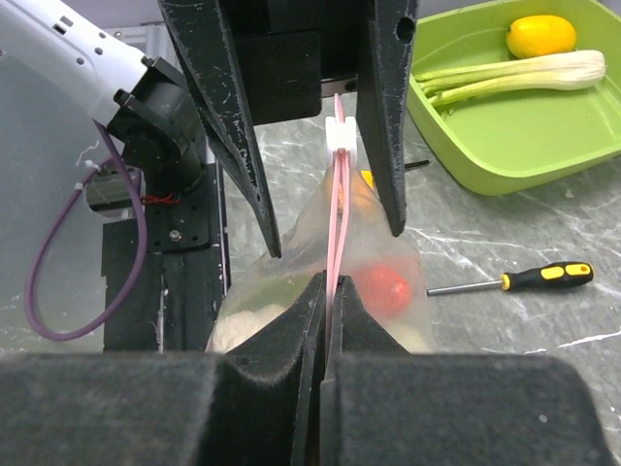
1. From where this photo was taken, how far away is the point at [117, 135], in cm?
It's 41.5 centimetres away.
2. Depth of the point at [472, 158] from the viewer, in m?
It's 0.442 metres away.
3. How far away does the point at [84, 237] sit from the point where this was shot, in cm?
That's 48.7 centimetres.
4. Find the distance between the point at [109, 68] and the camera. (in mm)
Somewhere near 375 millimetres.
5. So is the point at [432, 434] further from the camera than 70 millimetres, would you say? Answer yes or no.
No
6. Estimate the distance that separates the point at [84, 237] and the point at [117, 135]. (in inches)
Close to 5.4 inches.
